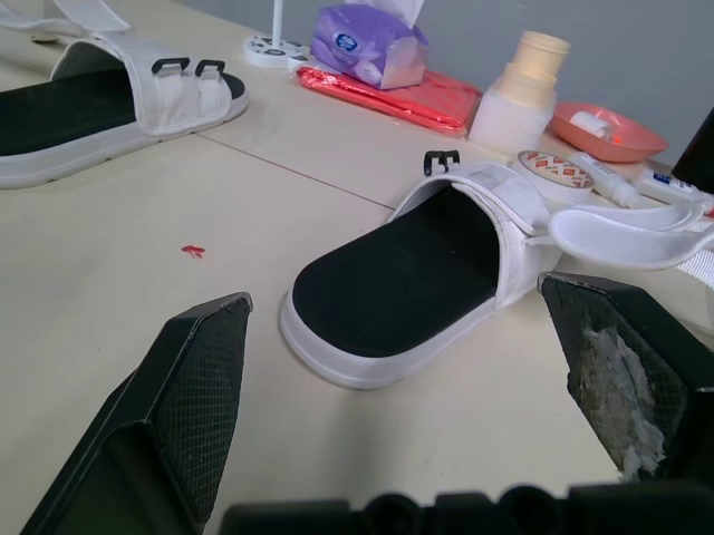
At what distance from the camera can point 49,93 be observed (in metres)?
0.309

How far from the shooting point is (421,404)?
19.7 cm

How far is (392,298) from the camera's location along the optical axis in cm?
21.5

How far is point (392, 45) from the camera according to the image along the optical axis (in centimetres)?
48.5

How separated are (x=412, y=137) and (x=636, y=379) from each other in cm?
44.0

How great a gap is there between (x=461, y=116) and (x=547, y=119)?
0.093m

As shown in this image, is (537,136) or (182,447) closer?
(182,447)

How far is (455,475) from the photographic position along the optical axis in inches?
6.87

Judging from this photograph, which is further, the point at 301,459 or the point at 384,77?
the point at 384,77

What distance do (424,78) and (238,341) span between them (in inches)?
22.17

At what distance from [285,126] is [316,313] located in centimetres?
28.1

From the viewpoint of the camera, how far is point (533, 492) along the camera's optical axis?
0.054m

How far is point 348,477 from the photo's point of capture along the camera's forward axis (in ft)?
0.545

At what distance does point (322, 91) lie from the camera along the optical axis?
525 millimetres

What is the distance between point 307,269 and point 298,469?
0.308ft

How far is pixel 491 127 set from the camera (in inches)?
18.82

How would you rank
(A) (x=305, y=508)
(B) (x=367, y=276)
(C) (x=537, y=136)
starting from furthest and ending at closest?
1. (C) (x=537, y=136)
2. (B) (x=367, y=276)
3. (A) (x=305, y=508)

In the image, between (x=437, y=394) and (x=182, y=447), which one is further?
(x=437, y=394)

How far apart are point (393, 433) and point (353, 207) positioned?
183 millimetres

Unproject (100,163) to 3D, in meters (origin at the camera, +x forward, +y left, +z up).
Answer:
(0.298, 0.180, 0.074)

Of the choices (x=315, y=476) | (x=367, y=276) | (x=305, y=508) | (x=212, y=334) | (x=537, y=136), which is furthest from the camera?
(x=537, y=136)

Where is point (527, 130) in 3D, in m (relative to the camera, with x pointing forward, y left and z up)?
(0.467, -0.180, 0.150)

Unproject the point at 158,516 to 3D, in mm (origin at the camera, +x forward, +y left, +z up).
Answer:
(63, 29, -36)
